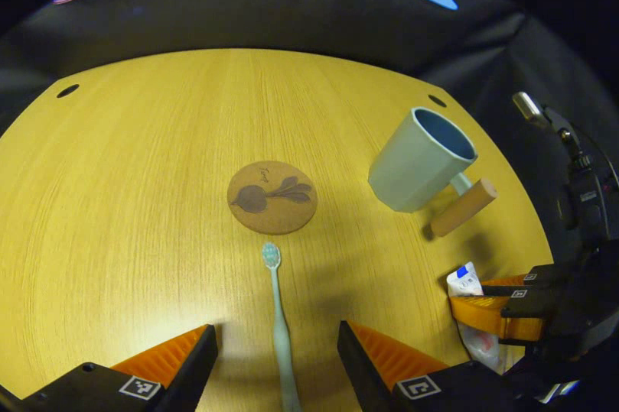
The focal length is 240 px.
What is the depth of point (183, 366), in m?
0.091
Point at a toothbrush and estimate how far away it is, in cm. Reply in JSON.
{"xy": [271, 254], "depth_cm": 18.6}
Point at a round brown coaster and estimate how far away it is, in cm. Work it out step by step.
Location: (271, 194)
Edge pixels: (227, 197), (317, 197)
Apparent size = 317 - 227 = 90 px
True size ≈ 8.0 cm
Distance = focal length × true size / apparent size = 240 × 8.0 / 90 = 21.3 cm
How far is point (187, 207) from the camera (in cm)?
20.0
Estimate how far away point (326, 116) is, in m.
0.294
